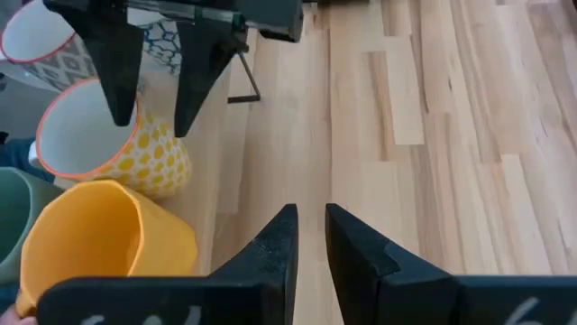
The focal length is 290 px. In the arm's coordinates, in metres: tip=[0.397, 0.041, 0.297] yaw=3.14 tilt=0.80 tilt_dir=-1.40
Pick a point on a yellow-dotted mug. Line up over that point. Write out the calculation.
Yellow-dotted mug: at (87, 149)
Going straight down, the gripper lands at: (335, 272)
Error right in the image: about -0.187 m
Error up in the image: about 0.080 m
Image right, in the arm's axes = (cos(yaw), sin(yaw)) = (cos(3.14), sin(3.14)) = (-1.000, 0.002)
Image up, in the arm's axes = (-sin(yaw), cos(yaw)) = (-0.002, -1.000)
Move = error right * image right + error up * image up = -0.187 * (-1.000, 0.002) + 0.080 * (-0.002, -1.000) = (0.187, -0.080) m
New position = tip + move = (0.397, 0.041) + (0.187, -0.080) = (0.584, -0.039) m
Length of the move = sqrt(0.187^2 + (-0.080)^2) = 0.203 m
Lined up before the move (within 0.02 m)? 0.203 >= 0.02, so no
